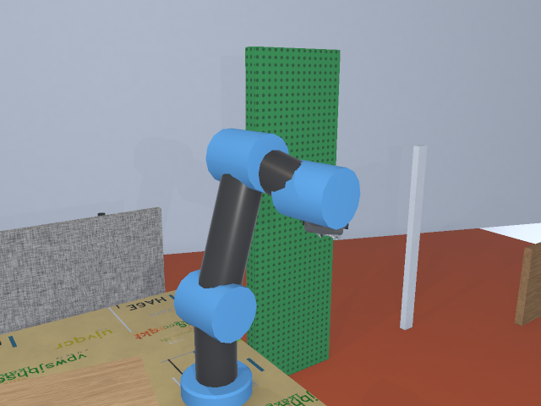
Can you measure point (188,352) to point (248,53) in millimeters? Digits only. 1437
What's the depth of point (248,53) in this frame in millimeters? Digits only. 2166
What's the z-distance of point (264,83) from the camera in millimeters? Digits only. 2180
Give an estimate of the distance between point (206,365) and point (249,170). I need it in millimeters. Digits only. 342
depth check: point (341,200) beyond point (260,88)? No.
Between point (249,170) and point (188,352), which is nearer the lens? point (249,170)
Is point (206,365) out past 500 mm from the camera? Yes.
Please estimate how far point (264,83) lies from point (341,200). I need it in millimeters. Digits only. 1472
